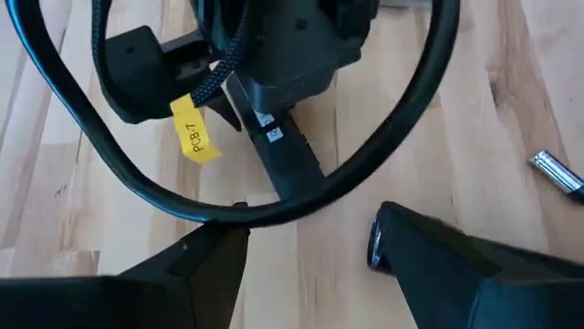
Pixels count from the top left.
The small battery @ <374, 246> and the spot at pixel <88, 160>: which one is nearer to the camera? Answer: the small battery @ <374, 246>
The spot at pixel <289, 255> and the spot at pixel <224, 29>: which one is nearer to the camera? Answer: the spot at pixel <224, 29>
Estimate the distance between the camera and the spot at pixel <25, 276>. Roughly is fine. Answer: 27 cm
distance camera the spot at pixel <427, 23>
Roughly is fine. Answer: 29 cm
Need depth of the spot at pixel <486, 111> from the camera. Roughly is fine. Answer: 25 cm
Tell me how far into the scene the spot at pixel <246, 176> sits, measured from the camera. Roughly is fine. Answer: 27 cm
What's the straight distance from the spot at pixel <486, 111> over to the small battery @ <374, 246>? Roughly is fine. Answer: 16 cm
